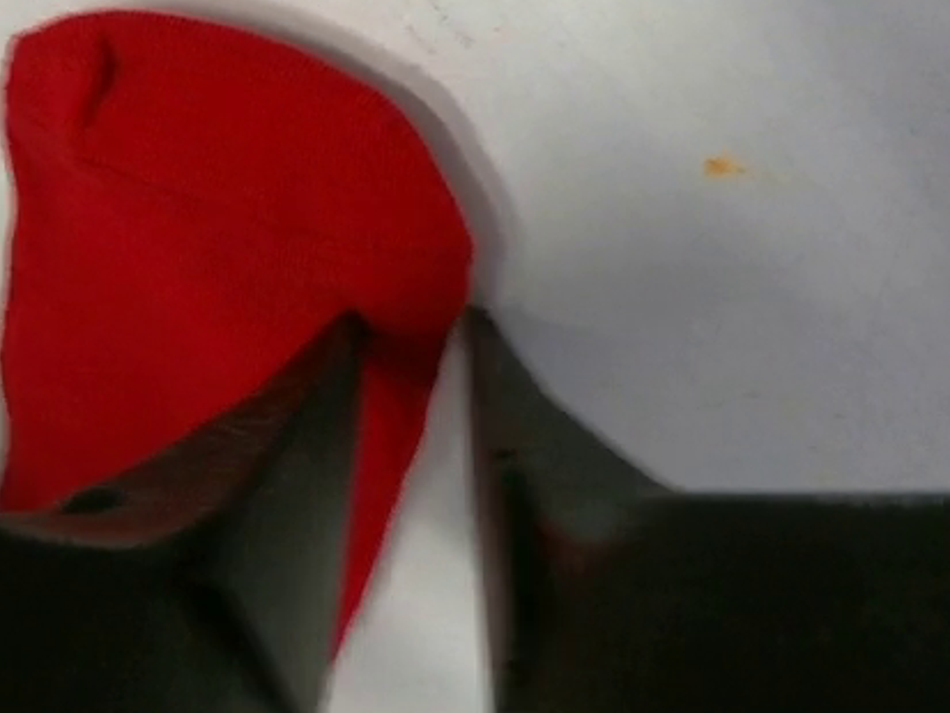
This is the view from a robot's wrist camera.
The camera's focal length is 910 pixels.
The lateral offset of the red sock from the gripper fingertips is 3.0 centimeters to the left.
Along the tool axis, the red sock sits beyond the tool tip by 1.3 centimeters.
